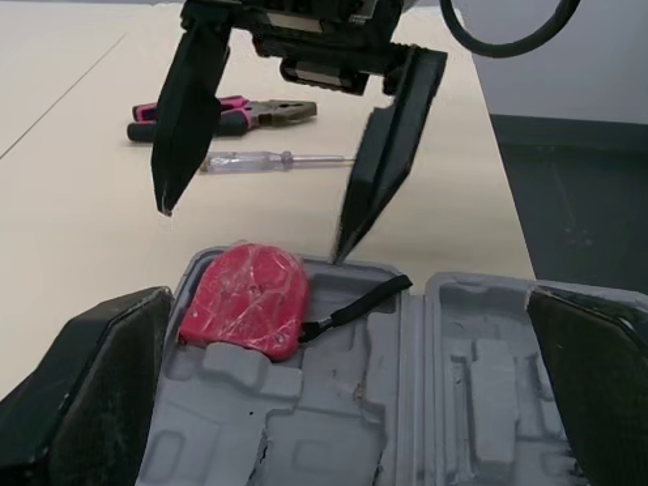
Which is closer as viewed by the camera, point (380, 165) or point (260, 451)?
point (380, 165)

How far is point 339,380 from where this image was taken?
23.9 cm

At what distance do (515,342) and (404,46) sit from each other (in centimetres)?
15.7

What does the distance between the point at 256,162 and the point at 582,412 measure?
32.5 centimetres

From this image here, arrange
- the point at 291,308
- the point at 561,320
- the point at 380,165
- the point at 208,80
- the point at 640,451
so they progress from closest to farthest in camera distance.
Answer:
1. the point at 640,451
2. the point at 561,320
3. the point at 380,165
4. the point at 208,80
5. the point at 291,308

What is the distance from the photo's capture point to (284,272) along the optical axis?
0.271 metres

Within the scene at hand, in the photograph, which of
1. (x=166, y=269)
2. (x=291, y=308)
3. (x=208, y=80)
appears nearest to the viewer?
(x=208, y=80)

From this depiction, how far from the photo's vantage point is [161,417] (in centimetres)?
22.4

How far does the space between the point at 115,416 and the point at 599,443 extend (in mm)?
71

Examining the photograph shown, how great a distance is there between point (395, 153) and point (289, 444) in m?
0.131

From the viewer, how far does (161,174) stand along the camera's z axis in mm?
187

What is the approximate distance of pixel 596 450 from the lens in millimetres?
79

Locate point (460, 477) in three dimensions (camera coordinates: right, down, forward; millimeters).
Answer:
(55, 94, 205)

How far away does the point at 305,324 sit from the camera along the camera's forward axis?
25.9cm

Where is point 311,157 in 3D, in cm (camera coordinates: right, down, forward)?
(-0.9, -6.4, 39.1)

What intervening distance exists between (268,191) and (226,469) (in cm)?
20.9

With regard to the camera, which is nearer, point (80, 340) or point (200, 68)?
point (80, 340)

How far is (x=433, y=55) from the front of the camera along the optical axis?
0.178 metres

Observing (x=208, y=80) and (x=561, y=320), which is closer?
(x=561, y=320)

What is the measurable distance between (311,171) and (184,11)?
20.2 cm

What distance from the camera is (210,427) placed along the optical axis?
0.220 m

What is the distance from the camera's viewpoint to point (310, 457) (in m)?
0.215

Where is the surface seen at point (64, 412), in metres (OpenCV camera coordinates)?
(-0.030, 0.020, 0.058)
